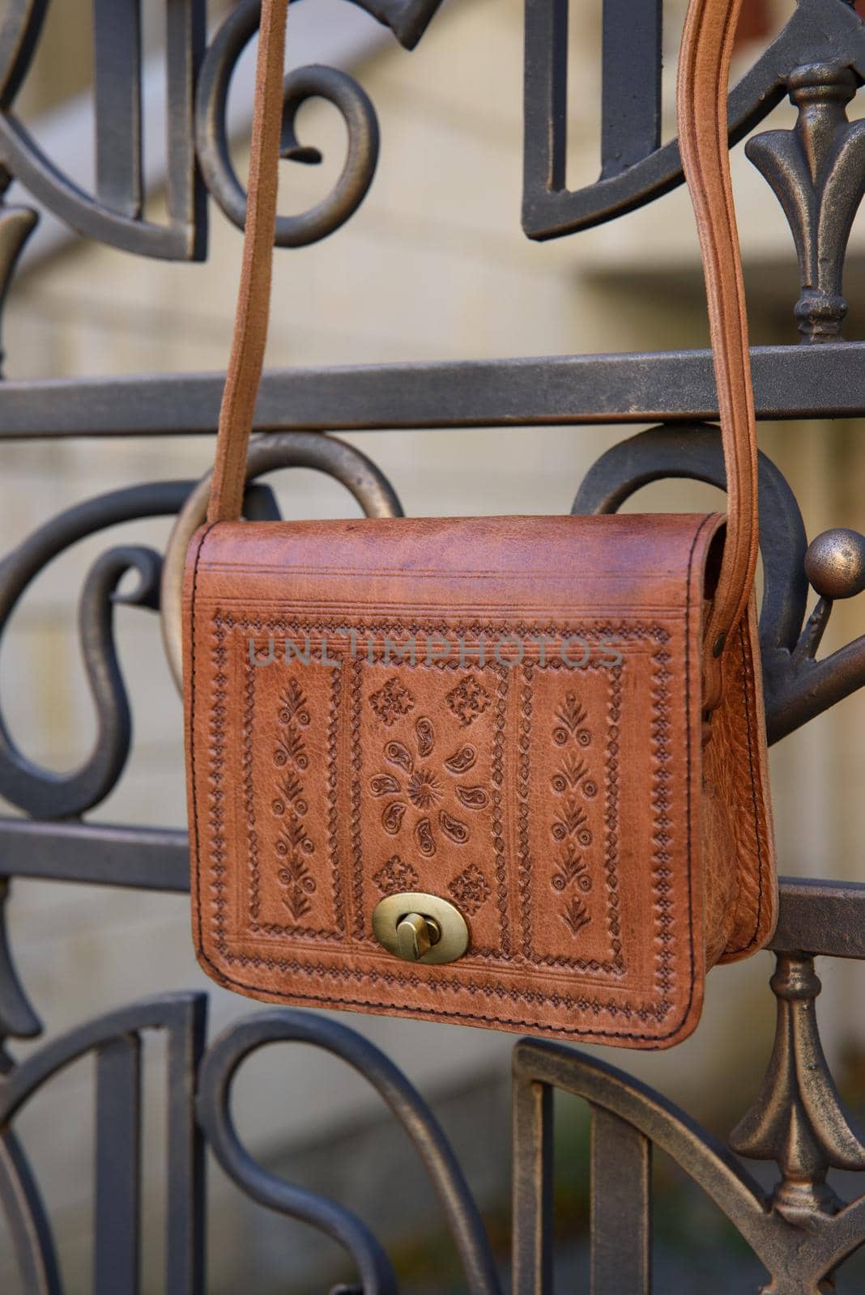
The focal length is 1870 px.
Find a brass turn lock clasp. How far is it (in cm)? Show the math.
Pixel: (421, 927)
Endpoints: (373, 913), (467, 942)
Apparent span = √((467 − 373)² + (942 − 913)²) = 98 px
Physical span ≈ 3.6 cm
Distance from the camera = focal length × physical span ÷ apparent span = 1870 × 3.6 ÷ 98 = 68.7 cm
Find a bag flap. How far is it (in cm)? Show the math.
Pixel: (452, 763)
Endpoints: (188, 592), (705, 942)
Apparent span = √((705 − 188)² + (942 − 592)²) = 624 px
Physical span ≈ 22.6 cm
Distance from the camera = focal length × physical span ÷ apparent span = 1870 × 22.6 ÷ 624 = 67.7 cm
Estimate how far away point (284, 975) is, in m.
0.72
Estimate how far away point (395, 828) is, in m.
0.69
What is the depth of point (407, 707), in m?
0.69
